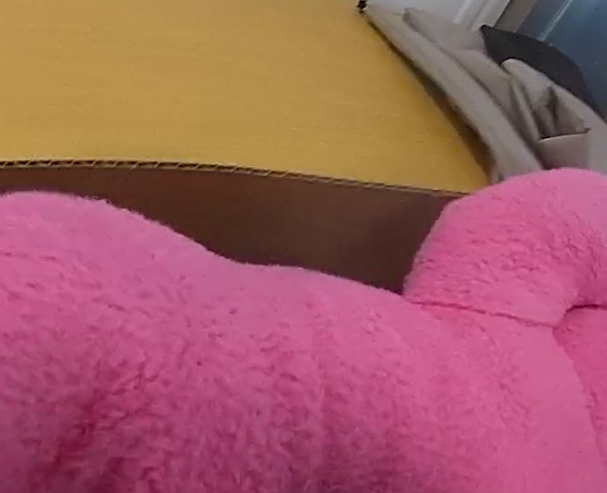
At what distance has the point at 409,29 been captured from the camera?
1.784ft

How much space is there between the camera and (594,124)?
590 millimetres

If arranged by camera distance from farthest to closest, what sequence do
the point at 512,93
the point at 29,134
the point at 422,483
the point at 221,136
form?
the point at 512,93
the point at 221,136
the point at 29,134
the point at 422,483

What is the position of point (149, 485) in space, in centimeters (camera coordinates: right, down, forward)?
(-2.0, 3.2, 6.9)

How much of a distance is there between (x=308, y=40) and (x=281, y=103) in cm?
13.9

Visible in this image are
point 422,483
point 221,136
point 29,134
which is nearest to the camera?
point 422,483

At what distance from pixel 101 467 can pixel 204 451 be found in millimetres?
15

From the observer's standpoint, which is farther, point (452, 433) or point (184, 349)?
point (452, 433)

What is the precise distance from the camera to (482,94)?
480mm

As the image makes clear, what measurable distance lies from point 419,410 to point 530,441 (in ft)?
0.12

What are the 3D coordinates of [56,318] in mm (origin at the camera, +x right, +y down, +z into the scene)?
(-31, 9, 67)

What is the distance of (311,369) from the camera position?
90 millimetres

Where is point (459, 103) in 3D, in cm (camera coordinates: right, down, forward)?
(13.3, -12.2, 45.3)

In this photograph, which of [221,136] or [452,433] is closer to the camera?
[452,433]

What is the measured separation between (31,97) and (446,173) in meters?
0.28

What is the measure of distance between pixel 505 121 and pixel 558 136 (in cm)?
6.8

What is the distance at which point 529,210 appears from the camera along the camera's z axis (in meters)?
0.14

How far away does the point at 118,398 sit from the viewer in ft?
0.23

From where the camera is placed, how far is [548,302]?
13.5cm

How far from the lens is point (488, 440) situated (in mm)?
108

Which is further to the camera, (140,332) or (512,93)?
(512,93)

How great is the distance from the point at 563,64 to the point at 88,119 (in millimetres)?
626

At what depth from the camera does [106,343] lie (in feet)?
0.23
